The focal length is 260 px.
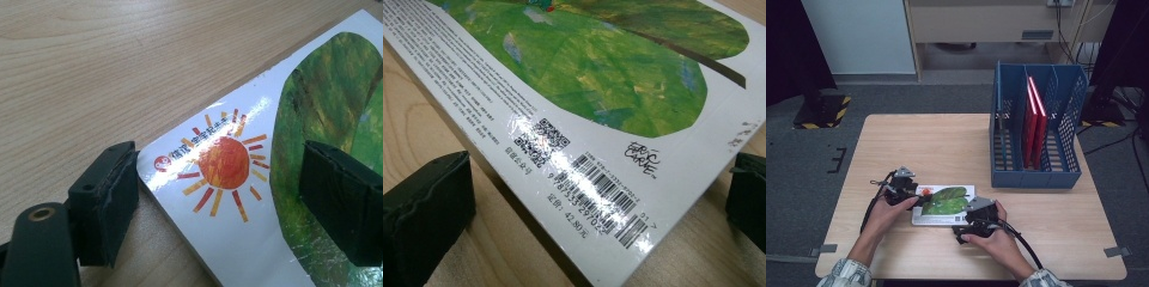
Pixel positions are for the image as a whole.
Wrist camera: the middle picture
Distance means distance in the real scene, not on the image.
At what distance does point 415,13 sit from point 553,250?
0.142 metres

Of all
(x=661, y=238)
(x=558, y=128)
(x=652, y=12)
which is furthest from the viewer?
(x=652, y=12)

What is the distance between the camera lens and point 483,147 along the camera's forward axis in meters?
0.102

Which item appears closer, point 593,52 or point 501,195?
point 501,195

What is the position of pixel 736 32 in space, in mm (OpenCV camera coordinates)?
(81, -55, 129)

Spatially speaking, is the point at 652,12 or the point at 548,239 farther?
the point at 652,12

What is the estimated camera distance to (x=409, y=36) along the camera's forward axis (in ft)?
0.433

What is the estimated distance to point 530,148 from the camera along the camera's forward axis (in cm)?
10.0

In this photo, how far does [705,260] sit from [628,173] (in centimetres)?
4.0

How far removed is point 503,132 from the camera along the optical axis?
0.342ft

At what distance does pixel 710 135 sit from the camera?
0.332ft

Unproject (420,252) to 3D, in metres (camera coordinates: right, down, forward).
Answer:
(-0.037, 0.026, 0.062)

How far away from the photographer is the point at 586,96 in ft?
0.363

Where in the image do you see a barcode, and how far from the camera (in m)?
(604, 198), 0.089 m

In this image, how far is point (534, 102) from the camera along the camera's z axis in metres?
0.110

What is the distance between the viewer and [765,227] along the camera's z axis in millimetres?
69

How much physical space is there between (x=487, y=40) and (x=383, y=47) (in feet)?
0.194
